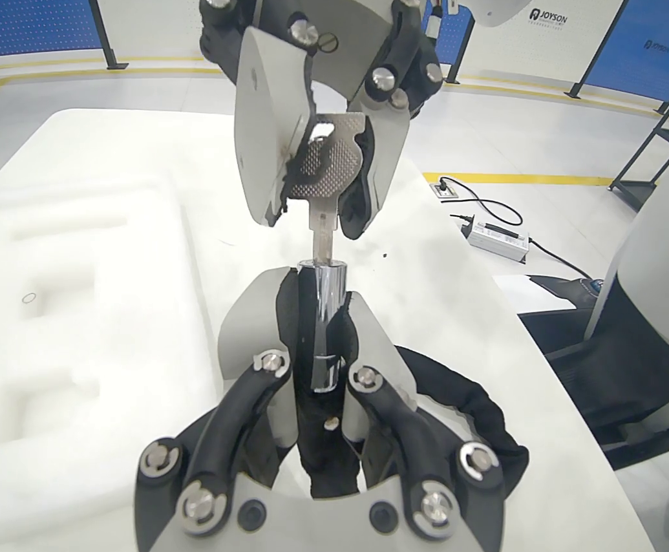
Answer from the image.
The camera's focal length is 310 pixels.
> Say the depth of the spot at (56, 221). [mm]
The spot at (56, 221) sits about 273 mm away.
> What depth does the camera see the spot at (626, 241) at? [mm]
The camera is 437 mm from the spot at (626, 241).
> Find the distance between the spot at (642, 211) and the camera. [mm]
Maybe 405 mm.
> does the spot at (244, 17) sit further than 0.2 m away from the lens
No
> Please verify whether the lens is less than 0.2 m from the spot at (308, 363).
Yes
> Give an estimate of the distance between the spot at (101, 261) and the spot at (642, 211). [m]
About 0.627 m.
